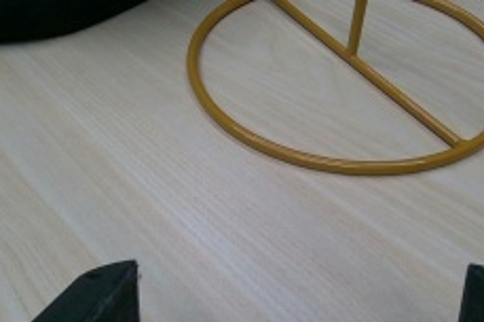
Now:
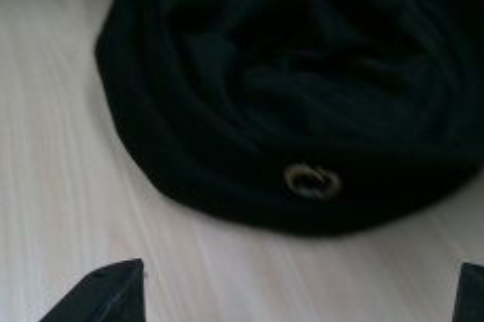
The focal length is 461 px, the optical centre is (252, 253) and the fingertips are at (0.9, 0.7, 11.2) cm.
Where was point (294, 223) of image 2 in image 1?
[28, 31]
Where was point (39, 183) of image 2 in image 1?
out of view
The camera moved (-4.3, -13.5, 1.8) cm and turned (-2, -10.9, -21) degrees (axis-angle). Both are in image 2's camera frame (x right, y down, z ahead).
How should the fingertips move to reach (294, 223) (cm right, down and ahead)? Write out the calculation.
Same point in image 1: (28, 31)
Lens distortion: small
With the camera's turn undone = (28, 31) rotated by (2, 10.9, 21) degrees = (215, -25)
Disparity in y = -25 - 223 = -248 px
Pixels from centre = -25 - 253 = -278 px
Depth = (focal length · move down - pixels from centre · move ahead) / disparity = (461 · (-13.5) - (-278) · 1.8) / (-248) = (-6223.5 - (-500.4)) / (-248) = -5723.1 / (-248) = 23.1 cm
Right of the camera = (x - centre x) · depth / focal length = (294 - 252) · 23.1 / 461 = 2.1 cm
Down from the camera = (y - centre y) · depth / focal length = (223 - 253) · 23.1 / 461 = -1.5 cm
Offset = (right, down, depth) - fingertips = (2.1, -1.5, 23.1) - (0.9, 0.7, 11.2) = (1.2, -2.2, 11.9) cm
Would closing now pinch that exact spot? no
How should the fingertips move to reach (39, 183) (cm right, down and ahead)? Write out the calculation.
Same point in image 1: out of view, so can't triangulate
Estimated depth ≈ 23.7 cm
Right of the camera = (x - centre x) · depth / focal length = (39 - 252) · 23.7 / 461 = -11.0 cm
Down from the camera = (y - centre y) · depth / focal length = (183 - 253) · 23.7 / 461 = -3.6 cm
Offset = (right, down, depth) - fingertips = (-11.0, -3.6, 23.7) - (0.9, 0.7, 11.2) = (-11.9, -4.3, 12.5) cm
Would closing now pinch that exact spot? no
